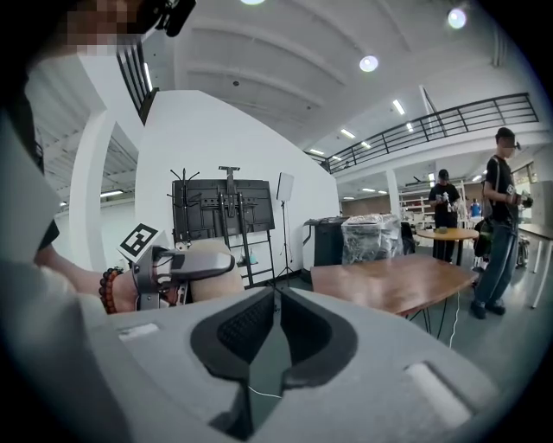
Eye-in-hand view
sensor-to-spot at pixel x=197, y=163 distance: 5.2 feet
sensor-to-spot at pixel x=272, y=116 distance: 16.5 feet
sensor-to-spot at pixel x=327, y=292 distance: 1.9 feet
sensor-to-spot at pixel x=333, y=150 distance: 20.5 feet
sensor-to-spot at pixel x=265, y=102 distance: 14.1 feet
sensor-to-spot at pixel x=191, y=152 distance: 5.0 feet
